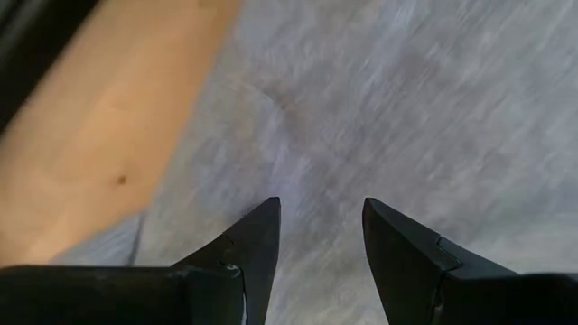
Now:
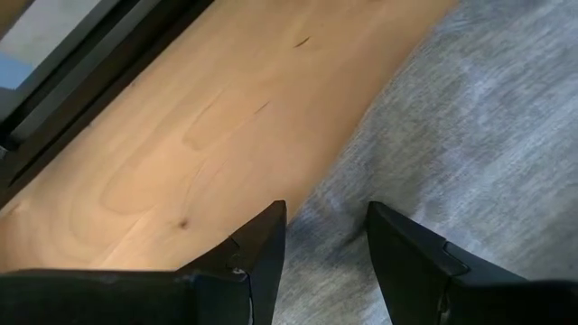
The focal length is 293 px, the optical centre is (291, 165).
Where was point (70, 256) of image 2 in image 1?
[24, 226]
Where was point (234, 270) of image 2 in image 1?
on the gripper
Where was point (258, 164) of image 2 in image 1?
[181, 115]
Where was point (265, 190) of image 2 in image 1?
[190, 138]
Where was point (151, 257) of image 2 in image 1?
[96, 215]
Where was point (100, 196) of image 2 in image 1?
[45, 166]
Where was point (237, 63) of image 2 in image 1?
[153, 25]
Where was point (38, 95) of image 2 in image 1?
out of view
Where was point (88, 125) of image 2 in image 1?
[25, 103]
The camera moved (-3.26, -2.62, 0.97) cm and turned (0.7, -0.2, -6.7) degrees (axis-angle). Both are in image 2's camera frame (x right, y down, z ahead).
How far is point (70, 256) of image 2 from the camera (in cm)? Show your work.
Same point in image 1: (24, 226)
Lens distortion: small
Corrected for the turn = (24, 226) rotated by (-0.7, 0.2, 6.7) degrees = (20, 198)
Shift in y = 198 - 256 = -58 px
Pixels from centre = 198 - 165 = 33 px
Depth = (focal length * move down - pixels from centre * move ahead) / shift = (293 * (-2.62) - 33 * 0.97) / (-58) = (-767.66 - 32.01) / (-58) = -799.67 / (-58) = 13.8 cm
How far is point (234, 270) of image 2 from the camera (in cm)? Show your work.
Same point in image 1: it moves with the camera, so can't triangulate
Estimated depth: about 5.9 cm
